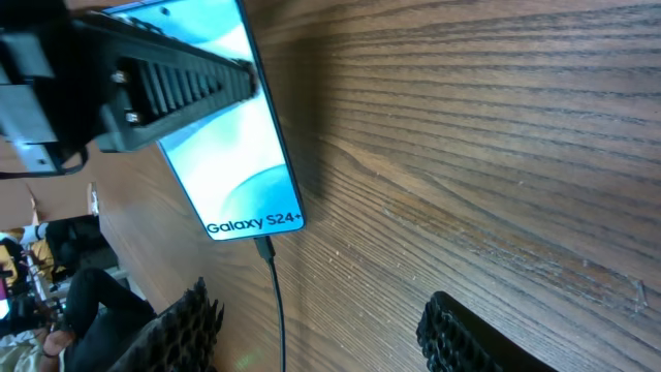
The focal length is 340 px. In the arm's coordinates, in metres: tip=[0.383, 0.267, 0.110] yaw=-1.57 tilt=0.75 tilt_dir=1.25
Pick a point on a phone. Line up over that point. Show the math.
Phone: pixel (232, 146)
Spot straight below the gripper: (472, 215)
Offset right in the picture ~ -0.119 m
Offset up in the picture ~ 0.034 m
Picture right, in the arm's axes = (cos(yaw), sin(yaw)) = (cos(-1.57), sin(-1.57)) = (0.001, -1.000)
Picture up, in the arm's axes = (-sin(yaw), cos(yaw)) = (1.000, 0.001)
Move = offset right * picture right + offset up * picture up = -0.119 * (0.001, -1.000) + 0.034 * (1.000, 0.001) = (0.034, 0.119) m
New position = tip + move = (0.383, 0.267) + (0.034, 0.119) = (0.417, 0.386) m
Distance to move = sqrt(0.034**2 + 0.119**2) = 0.124 m
Lined up to begin with (within 0.02 m)? 0.124 >= 0.02, so no
